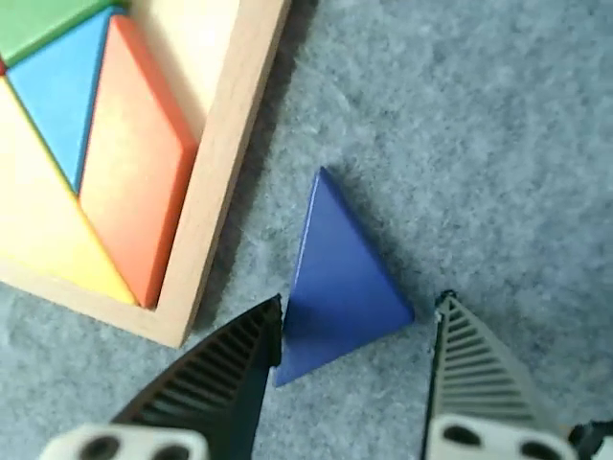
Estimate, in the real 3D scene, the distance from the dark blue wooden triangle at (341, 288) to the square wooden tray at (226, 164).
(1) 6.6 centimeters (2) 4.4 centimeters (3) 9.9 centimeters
(2)
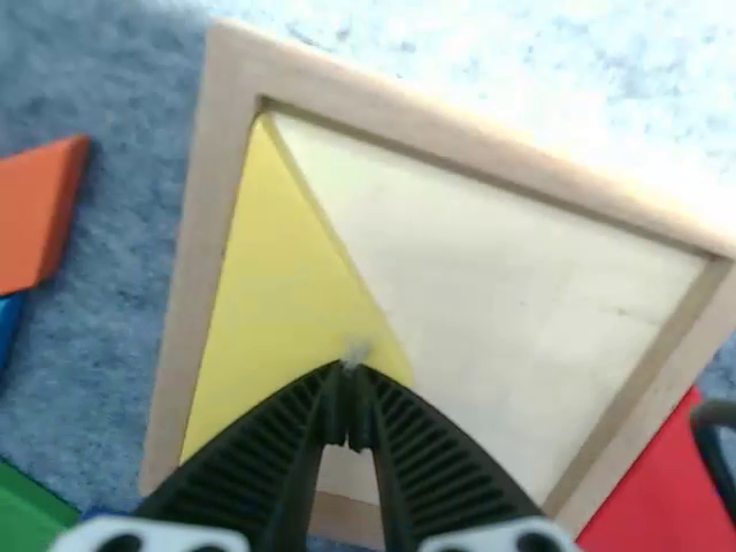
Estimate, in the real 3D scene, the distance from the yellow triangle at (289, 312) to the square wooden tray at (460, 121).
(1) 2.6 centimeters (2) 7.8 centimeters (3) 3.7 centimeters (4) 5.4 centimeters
(4)
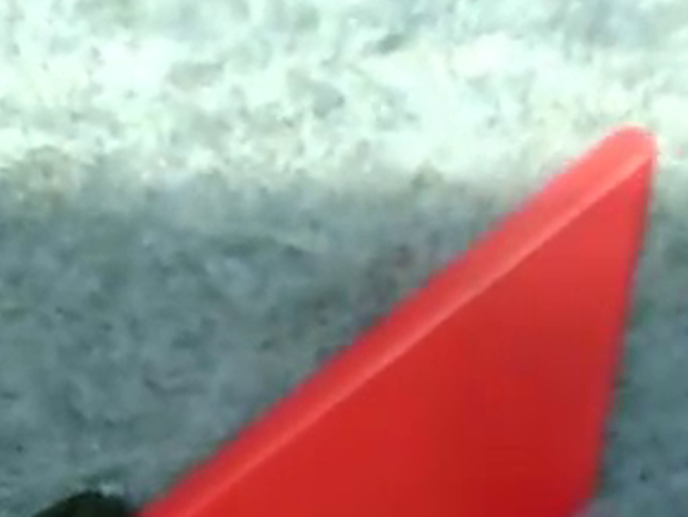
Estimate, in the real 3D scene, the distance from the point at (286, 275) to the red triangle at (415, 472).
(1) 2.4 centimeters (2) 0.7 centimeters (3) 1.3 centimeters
(1)
